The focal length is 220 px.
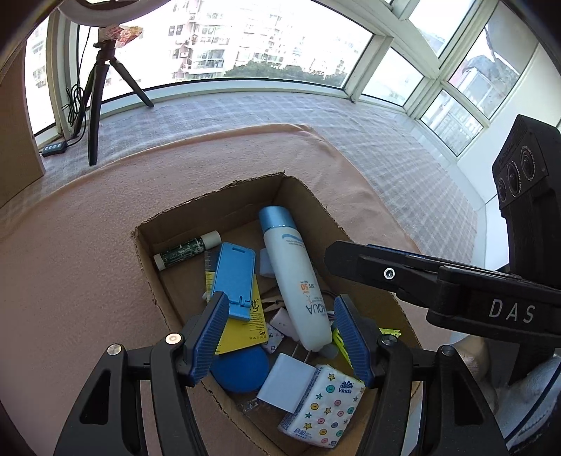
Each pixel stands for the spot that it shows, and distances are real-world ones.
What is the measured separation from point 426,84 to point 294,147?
4.155 ft

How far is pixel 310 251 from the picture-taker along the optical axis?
0.243m

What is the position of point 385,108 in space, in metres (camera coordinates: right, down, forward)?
(0.525, -0.662, 0.859)

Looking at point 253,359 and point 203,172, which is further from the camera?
point 203,172

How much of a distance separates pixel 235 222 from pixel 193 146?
16.2cm

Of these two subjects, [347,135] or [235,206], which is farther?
[347,135]

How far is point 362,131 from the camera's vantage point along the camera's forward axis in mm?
532

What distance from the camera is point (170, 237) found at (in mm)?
178

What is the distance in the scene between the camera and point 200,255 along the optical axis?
20.6cm

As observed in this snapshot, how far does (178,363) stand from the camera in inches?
2.44

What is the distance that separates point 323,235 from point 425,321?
0.225m

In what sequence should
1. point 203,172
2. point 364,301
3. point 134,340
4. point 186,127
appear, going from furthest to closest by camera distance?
1. point 186,127
2. point 203,172
3. point 364,301
4. point 134,340

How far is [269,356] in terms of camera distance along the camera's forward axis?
17.6 cm

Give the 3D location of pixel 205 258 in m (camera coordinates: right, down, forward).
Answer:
(-0.073, 0.018, 0.195)

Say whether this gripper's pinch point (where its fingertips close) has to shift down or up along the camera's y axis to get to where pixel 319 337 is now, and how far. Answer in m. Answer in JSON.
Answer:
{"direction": "down", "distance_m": 0.047}

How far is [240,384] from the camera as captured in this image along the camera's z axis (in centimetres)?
14.7

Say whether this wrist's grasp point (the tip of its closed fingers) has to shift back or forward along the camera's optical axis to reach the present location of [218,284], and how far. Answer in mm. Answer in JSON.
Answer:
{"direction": "forward", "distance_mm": 48}

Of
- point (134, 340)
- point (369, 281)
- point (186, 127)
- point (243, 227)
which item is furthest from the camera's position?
point (186, 127)

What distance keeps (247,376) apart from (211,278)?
92 millimetres

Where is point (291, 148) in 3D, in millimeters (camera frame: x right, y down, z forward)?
(17, -160, 358)

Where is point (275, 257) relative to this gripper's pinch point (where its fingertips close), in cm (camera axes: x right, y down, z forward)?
(-0.5, -1.8, 6.0)

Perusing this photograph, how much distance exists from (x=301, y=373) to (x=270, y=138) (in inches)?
14.06

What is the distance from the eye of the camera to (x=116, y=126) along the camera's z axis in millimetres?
269

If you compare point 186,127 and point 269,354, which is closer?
point 269,354

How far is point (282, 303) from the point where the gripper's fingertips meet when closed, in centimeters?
7.2

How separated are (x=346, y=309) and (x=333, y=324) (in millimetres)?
106

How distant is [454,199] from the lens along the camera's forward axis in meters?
0.582
